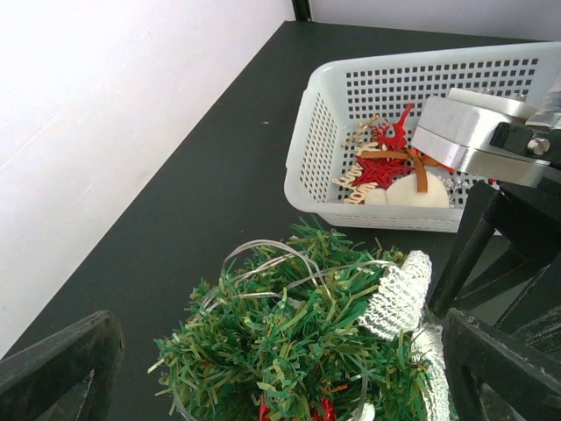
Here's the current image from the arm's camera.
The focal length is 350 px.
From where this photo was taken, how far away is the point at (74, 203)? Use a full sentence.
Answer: The distance between the lens and the point at (74, 203) is 52.9 cm.
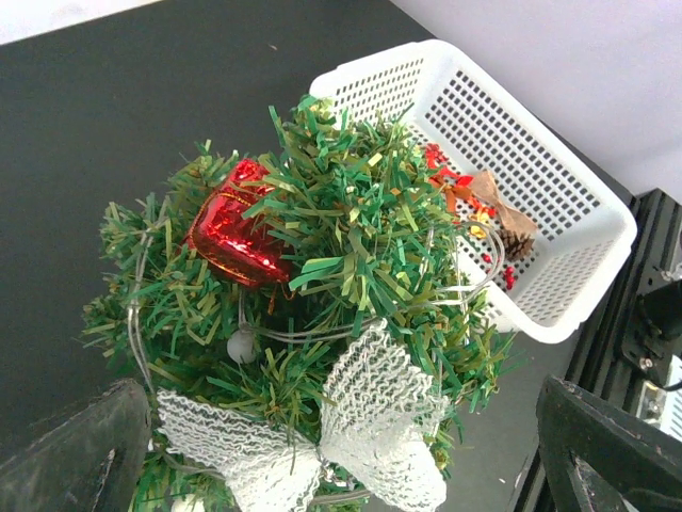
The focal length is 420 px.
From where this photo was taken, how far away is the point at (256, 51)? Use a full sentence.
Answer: The distance between the lens and the point at (256, 51) is 57.5 cm.
